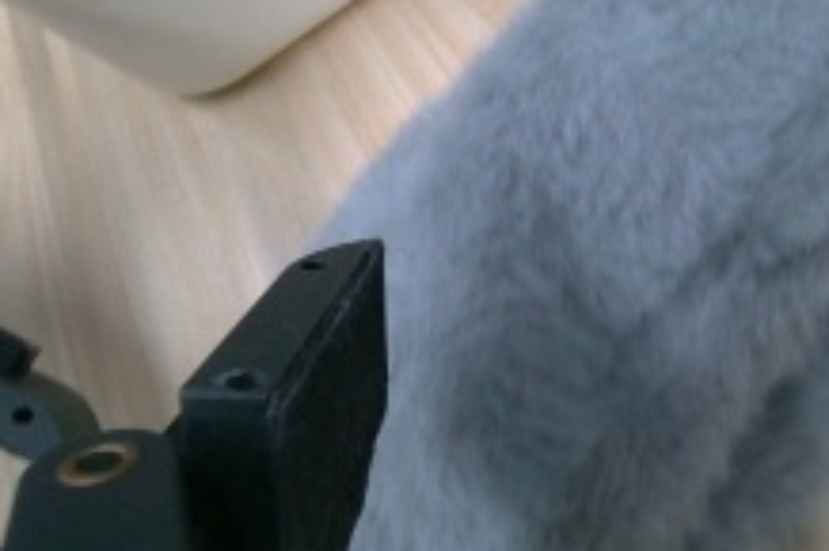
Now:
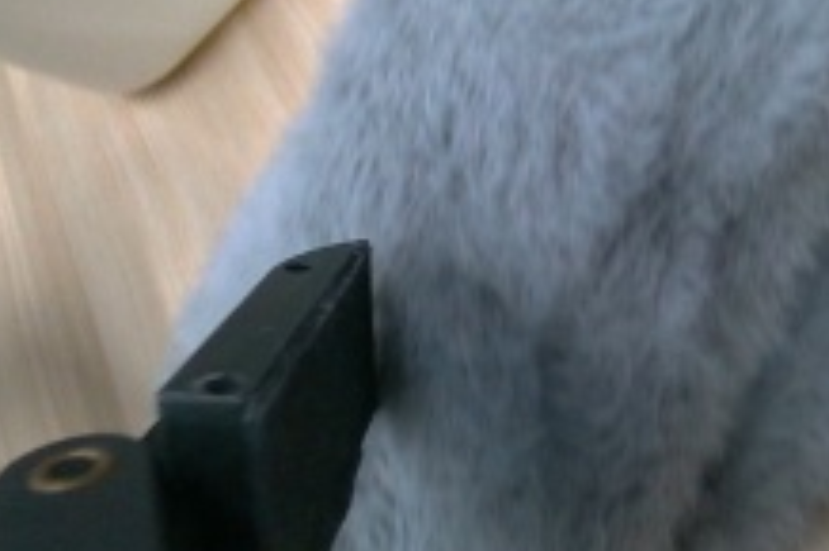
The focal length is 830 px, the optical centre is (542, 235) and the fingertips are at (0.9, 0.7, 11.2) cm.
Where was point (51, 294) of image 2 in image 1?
[79, 270]
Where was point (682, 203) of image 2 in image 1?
[750, 251]
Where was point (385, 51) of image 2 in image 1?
[535, 78]
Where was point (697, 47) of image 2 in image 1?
[789, 136]
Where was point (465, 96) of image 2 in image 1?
[600, 133]
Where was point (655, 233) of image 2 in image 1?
[721, 272]
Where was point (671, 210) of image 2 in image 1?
[739, 257]
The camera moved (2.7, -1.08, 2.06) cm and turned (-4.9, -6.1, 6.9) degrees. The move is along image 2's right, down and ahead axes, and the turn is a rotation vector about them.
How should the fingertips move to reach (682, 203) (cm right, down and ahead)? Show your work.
In image 1: (750, 251)
Lens distortion: small
Corrected for the turn = (750, 251) rotated by (4.9, 6.1, -6.9) degrees = (844, 148)
Disparity in x = 844 − 682 = 162 px
Pixels from centre = 844 − 542 = 302 px
Depth = (focal length × move right − pixels from centre × move ahead) ÷ disparity = (830 × 2.7 − 302 × 2.06) ÷ 162 = (2241 − 622.12) ÷ 162 = 1618.88 ÷ 162 = 10.0 cm
Right of the camera = (x − centre x) × depth ÷ focal length = (682 − 542) × 10.0 ÷ 830 = 1.7 cm
Down from the camera = (y − centre y) × depth ÷ focal length = (203 − 235) × 10.0 ÷ 830 = -0.4 cm
Offset = (right, down, depth) − fingertips = (1.7, -0.4, 10.0) − (0.9, 0.7, 11.2) = (0.8, -1.1, -1.2) cm
Between the fingers? maybe
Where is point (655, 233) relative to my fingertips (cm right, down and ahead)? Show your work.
In image 1: (721, 272)
Lens distortion: small
Corrected for the turn = (721, 272) rotated by (4.9, 6.1, -6.9) degrees = (815, 173)
Disparity in x = 815 − 655 = 160 px
Pixels from centre = 815 − 542 = 273 px
Depth = (focal length × move right − pixels from centre × move ahead) ÷ disparity = (830 × 2.7 − 273 × 2.06) ÷ 160 = (2241 − 562.38) ÷ 160 = 1678.62 ÷ 160 = 10.5 cm
Right of the camera = (x − centre x) × depth ÷ focal length = (655 − 542) × 10.5 ÷ 830 = 1.4 cm
Down from the camera = (y − centre y) × depth ÷ focal length = (233 − 235) × 10.5 ÷ 830 = 0.0 cm
Offset = (right, down, depth) − fingertips = (1.4, 0.0, 10.5) − (0.9, 0.7, 11.2) = (0.5, -0.7, -0.7) cm
Between the fingers? yes
